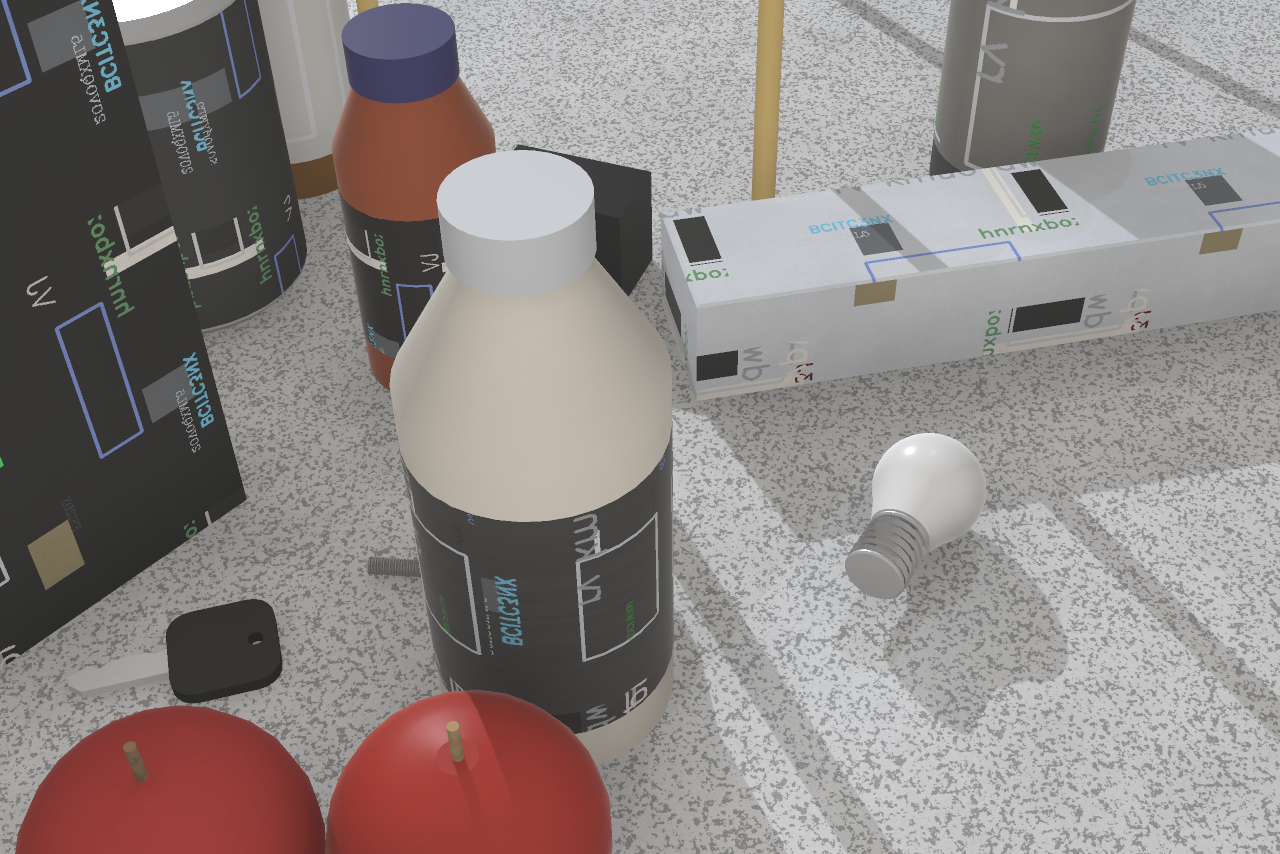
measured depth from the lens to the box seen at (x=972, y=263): 463 millimetres.
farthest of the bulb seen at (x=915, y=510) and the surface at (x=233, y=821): The bulb seen at (x=915, y=510).
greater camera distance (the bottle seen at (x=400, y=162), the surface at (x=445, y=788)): The bottle seen at (x=400, y=162).
